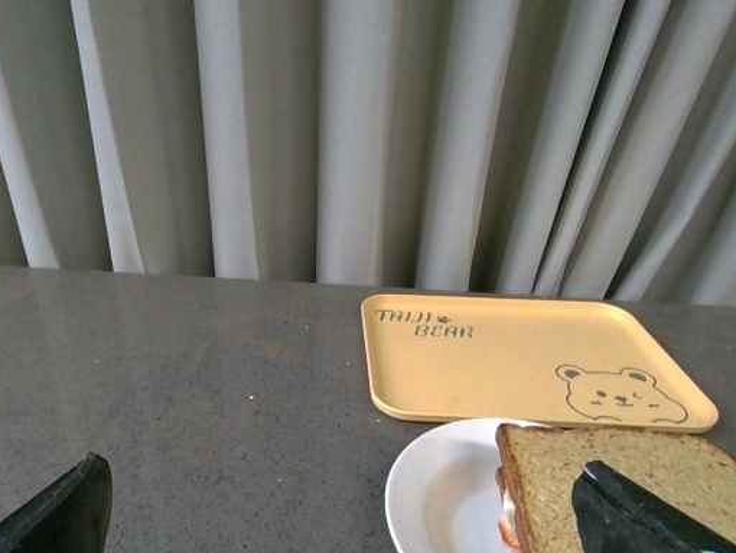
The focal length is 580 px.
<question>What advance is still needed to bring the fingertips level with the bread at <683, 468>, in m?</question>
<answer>Close to 0.190 m.</answer>
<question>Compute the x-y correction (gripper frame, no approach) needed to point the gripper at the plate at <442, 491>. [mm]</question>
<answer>Shift 103 mm to the right and 221 mm down.</answer>
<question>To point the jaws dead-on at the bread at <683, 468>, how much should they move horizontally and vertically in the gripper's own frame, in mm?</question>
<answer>To line the gripper up with the bread at <683, 468> in its own frame, it should move 235 mm to the right and 166 mm down.</answer>
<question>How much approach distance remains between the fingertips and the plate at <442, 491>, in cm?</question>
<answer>Close to 23.0 cm.</answer>
